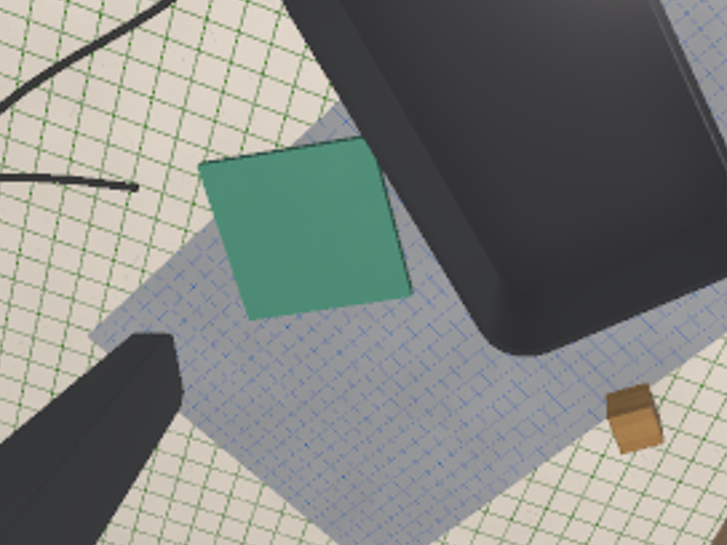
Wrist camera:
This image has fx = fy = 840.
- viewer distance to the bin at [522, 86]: 18.5 inches
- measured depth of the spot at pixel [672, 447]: 22.2 inches
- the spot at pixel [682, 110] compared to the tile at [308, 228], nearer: the spot at pixel [682, 110]
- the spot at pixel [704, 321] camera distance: 20.3 inches
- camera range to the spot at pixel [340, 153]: 20.1 inches
